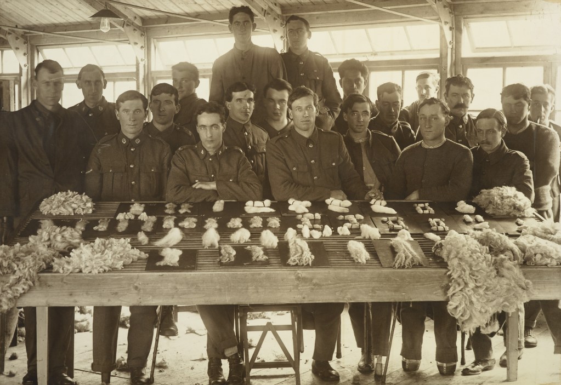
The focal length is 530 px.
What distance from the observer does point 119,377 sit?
372 centimetres

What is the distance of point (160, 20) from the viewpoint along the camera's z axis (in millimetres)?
5242

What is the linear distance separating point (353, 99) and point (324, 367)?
2.02 meters

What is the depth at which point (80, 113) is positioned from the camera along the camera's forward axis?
4.53 m

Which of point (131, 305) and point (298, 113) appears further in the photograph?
point (298, 113)

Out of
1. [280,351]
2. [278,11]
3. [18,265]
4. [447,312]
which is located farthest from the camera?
[278,11]

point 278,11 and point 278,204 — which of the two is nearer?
point 278,204

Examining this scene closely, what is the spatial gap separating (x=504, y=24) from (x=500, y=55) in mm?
349

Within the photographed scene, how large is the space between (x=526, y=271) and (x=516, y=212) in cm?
65

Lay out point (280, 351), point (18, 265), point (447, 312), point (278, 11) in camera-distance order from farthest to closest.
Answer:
1. point (278, 11)
2. point (280, 351)
3. point (447, 312)
4. point (18, 265)

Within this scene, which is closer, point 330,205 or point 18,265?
point 18,265

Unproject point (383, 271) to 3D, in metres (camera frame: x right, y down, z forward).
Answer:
(0.60, 0.47, 3.12)

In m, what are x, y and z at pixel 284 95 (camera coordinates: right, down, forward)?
(0.03, -0.79, 4.30)

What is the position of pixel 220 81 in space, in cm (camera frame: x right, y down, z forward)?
(-53, -99, 471)

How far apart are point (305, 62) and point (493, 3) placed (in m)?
2.86

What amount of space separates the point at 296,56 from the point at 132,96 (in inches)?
63.9

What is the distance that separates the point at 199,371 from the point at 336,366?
100 cm

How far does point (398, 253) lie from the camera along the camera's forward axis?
10.5 feet

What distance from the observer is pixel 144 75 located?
5551 mm

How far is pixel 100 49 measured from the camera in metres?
5.14

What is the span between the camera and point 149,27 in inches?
213

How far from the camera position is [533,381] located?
3.49 metres

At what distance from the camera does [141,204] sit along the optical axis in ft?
12.3
